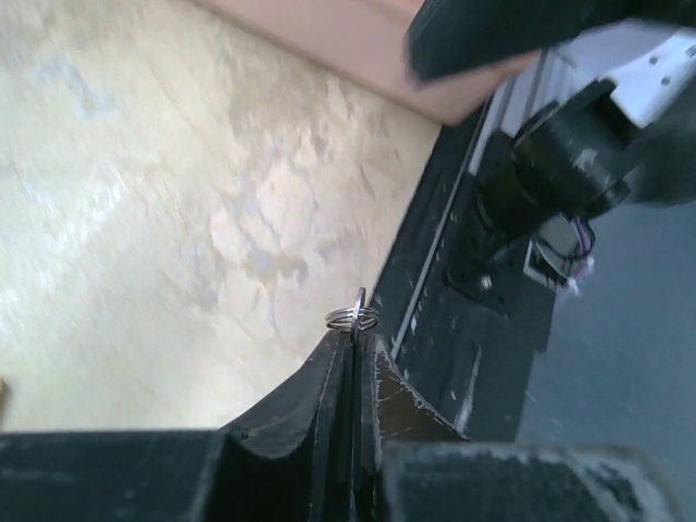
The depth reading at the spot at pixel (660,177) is 0.067 meters.
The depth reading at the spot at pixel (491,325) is 0.389 meters.
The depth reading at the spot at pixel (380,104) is 0.453 meters.
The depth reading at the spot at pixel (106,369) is 0.290 meters.
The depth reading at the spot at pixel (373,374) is 0.103 meters.
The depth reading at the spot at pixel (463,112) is 0.445 meters.
